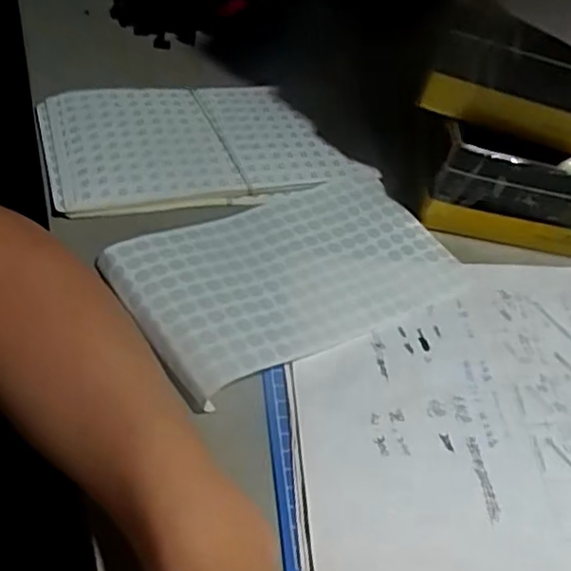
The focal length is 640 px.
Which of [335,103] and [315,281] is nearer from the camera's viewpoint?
[315,281]

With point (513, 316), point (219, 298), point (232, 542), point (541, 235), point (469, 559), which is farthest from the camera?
point (541, 235)

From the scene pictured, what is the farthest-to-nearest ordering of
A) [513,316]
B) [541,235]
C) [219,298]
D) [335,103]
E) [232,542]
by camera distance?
[335,103], [541,235], [513,316], [219,298], [232,542]

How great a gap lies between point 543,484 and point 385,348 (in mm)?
111

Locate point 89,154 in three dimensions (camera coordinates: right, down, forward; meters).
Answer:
(-0.140, -0.094, 0.454)

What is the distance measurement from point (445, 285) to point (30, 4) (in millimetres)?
424

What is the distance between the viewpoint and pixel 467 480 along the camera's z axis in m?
0.336

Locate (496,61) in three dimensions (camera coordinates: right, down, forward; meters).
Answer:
(0.127, -0.135, 0.386)

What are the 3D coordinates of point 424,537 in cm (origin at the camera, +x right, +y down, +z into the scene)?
(6.8, 12.4, 31.3)

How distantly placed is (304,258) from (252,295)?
0.050 m

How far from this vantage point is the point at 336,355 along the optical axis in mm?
370

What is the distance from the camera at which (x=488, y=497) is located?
33.2 centimetres

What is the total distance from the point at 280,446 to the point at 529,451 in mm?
139

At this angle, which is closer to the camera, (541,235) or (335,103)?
(541,235)

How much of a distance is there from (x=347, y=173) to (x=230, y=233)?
4.31 inches

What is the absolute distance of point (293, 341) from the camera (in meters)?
0.363

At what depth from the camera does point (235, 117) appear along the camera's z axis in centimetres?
49.5

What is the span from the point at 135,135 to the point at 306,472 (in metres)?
0.270

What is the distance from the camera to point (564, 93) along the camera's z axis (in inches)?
15.11

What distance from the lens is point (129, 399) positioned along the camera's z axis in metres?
0.275

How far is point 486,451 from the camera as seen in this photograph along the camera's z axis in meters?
0.348

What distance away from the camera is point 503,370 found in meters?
0.382

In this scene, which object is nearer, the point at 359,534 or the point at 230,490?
the point at 230,490
